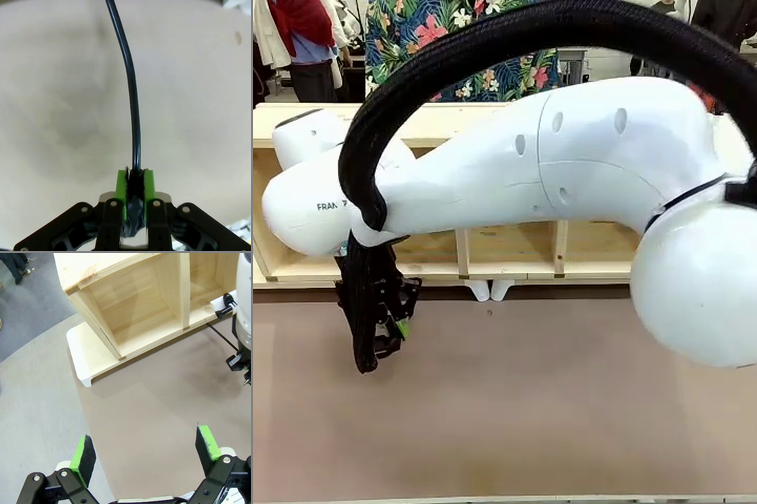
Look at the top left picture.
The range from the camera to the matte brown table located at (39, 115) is 191 millimetres.
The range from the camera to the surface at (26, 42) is 159 millimetres.
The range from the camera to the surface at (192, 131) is 225 millimetres.
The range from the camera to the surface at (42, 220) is 249 millimetres.
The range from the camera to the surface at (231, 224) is 336 millimetres.
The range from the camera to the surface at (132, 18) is 167 millimetres.
